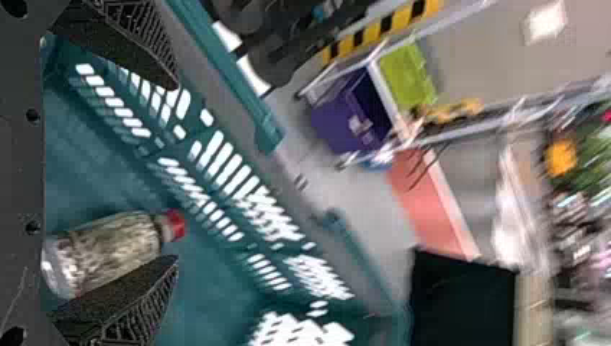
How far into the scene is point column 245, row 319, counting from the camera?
Maybe 19 inches.
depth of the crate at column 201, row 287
About 17 inches from the camera.
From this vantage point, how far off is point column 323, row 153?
81 inches from the camera.
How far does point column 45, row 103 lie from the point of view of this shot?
Approximately 13 inches.
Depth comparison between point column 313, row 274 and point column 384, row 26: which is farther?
That would be point column 384, row 26.
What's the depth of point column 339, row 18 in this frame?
Roughly 56 inches from the viewpoint.
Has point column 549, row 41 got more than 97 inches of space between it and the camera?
No
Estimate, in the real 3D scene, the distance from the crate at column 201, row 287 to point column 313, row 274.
Best guess: 7 inches.
